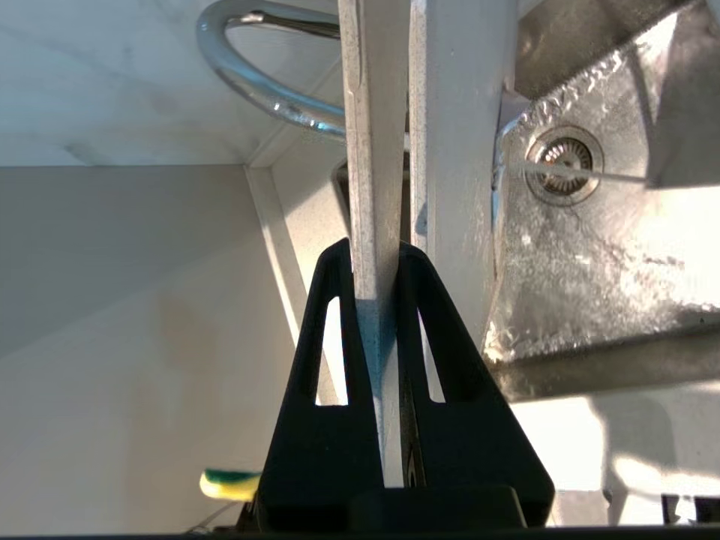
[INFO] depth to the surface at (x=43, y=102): 0.574 m
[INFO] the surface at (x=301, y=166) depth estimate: 0.954 m
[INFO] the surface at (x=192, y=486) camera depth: 0.708 m
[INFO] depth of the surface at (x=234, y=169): 0.959 m
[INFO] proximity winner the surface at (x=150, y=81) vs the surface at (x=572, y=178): the surface at (x=150, y=81)
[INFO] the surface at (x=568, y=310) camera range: 0.761 m
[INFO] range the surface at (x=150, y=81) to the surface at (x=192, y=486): 0.576 m
